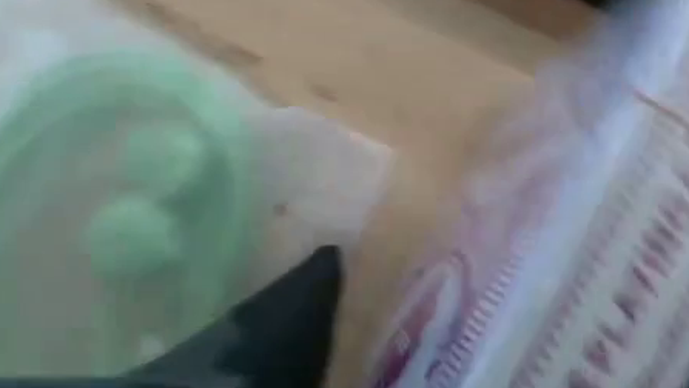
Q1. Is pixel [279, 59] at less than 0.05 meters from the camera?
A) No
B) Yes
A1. A

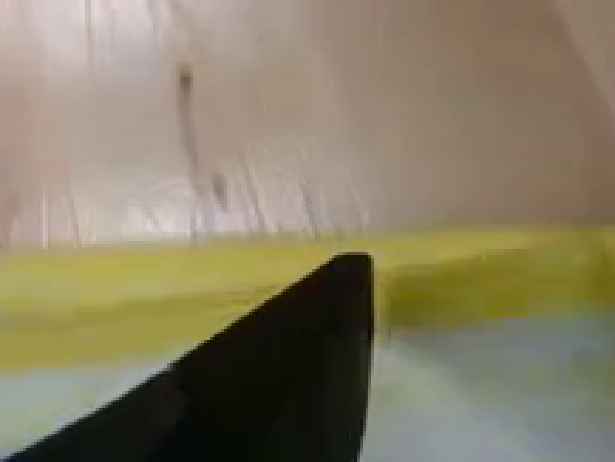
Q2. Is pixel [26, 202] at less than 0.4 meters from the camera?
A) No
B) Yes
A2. B

